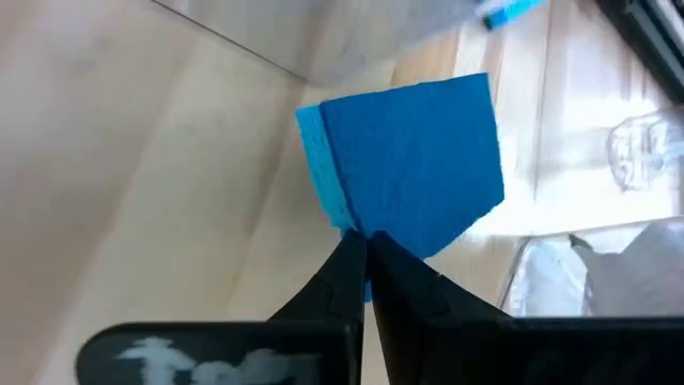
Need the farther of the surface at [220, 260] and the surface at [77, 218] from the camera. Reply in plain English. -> The surface at [220, 260] sits farther back.
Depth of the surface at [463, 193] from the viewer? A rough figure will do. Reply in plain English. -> Maybe 14 centimetres.
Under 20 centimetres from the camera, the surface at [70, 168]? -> Yes.
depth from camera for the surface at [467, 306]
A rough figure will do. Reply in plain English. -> Roughly 6 centimetres from the viewpoint.
